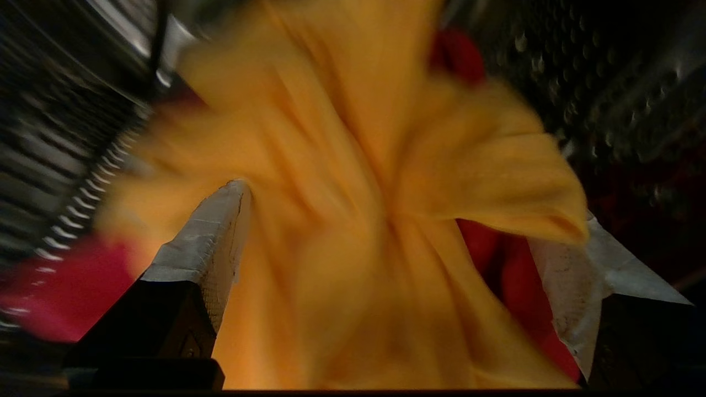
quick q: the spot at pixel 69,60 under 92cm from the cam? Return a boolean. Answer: True
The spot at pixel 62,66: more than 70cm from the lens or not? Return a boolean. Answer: False
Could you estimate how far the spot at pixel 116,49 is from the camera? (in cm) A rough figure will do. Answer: Roughly 44cm.
